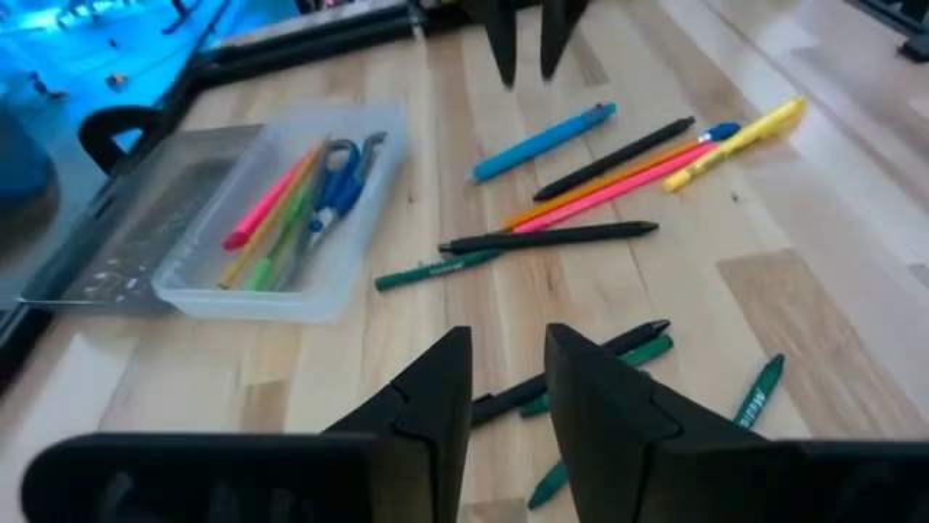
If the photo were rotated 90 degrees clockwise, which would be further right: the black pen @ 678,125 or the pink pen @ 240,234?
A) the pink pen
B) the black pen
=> B
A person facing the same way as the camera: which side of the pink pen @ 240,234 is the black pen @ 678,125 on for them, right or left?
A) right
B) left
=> A
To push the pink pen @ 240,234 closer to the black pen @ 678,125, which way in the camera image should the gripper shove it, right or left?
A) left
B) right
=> B
